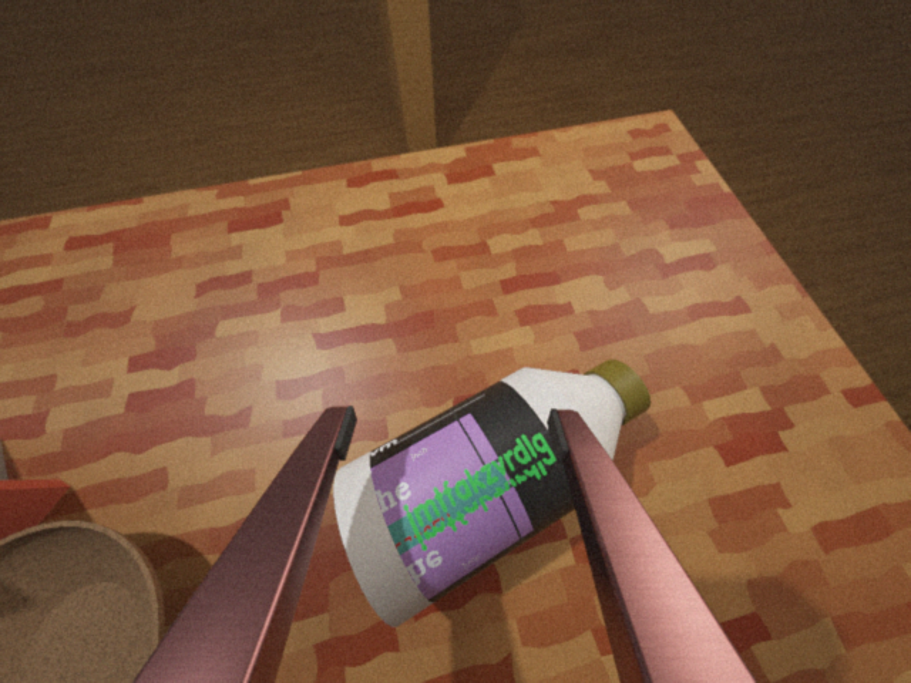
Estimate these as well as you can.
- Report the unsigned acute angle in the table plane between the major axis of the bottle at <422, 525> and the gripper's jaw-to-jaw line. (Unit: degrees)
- About 29°.
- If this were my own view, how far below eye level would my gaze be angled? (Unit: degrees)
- About 68°.
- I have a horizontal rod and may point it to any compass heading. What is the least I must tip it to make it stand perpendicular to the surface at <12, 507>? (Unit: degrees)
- About 0°.
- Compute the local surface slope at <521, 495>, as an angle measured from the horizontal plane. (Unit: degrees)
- About 24°.
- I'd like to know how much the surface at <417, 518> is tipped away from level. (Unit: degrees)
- About 2°.
